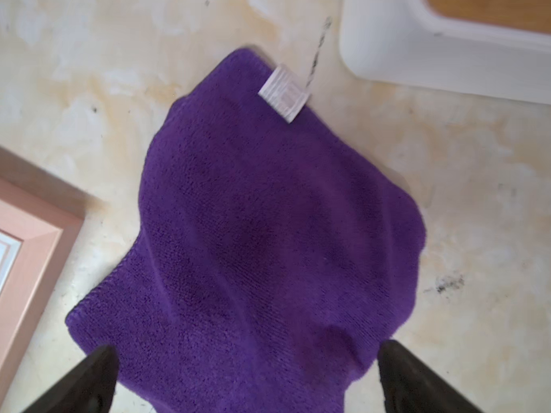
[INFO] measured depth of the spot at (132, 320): 14.5 cm.
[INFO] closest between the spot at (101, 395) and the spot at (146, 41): The spot at (101, 395).
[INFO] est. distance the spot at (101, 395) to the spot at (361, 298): 13.3 cm.
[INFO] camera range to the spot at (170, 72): 14.7 cm.
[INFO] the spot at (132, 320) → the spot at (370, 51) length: 18.8 cm.
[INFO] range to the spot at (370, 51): 14.7 cm.
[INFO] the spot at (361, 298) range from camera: 16.1 cm.
